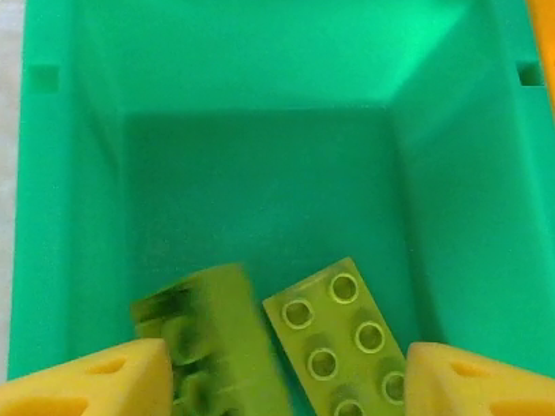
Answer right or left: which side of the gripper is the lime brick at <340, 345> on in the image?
right
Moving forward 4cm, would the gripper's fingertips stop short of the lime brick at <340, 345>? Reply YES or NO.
YES.
